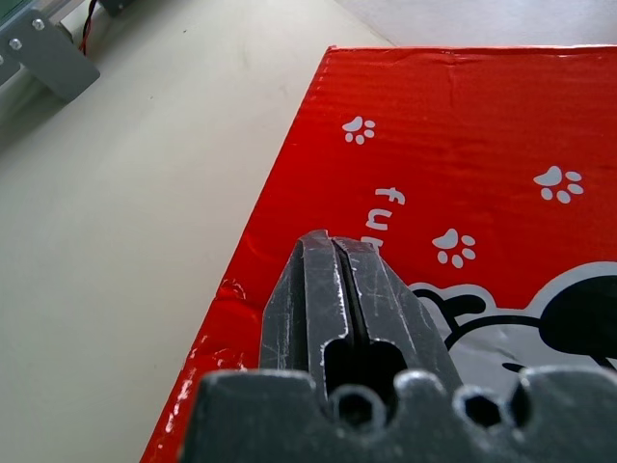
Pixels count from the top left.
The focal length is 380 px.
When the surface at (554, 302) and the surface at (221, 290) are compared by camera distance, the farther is the surface at (221, 290).
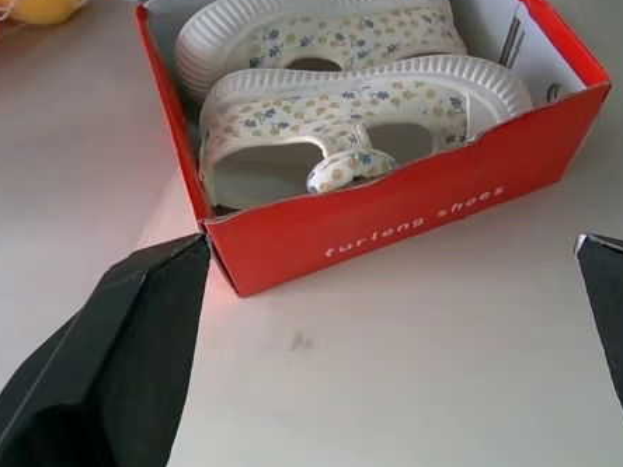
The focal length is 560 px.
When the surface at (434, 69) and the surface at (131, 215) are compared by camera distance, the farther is the surface at (131, 215).
